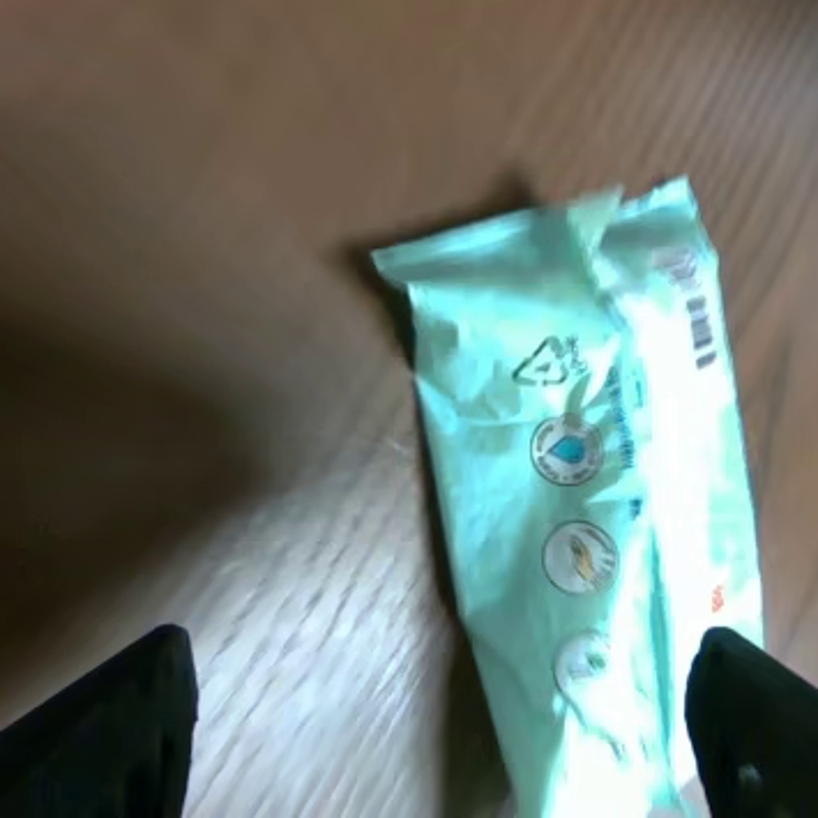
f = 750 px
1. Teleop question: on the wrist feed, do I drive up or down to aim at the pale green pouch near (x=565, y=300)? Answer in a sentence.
The gripper should go up.
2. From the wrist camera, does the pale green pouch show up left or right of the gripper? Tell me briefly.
Right, as far as I can tell.
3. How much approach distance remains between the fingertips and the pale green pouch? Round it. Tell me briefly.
Close to 0.06 m.
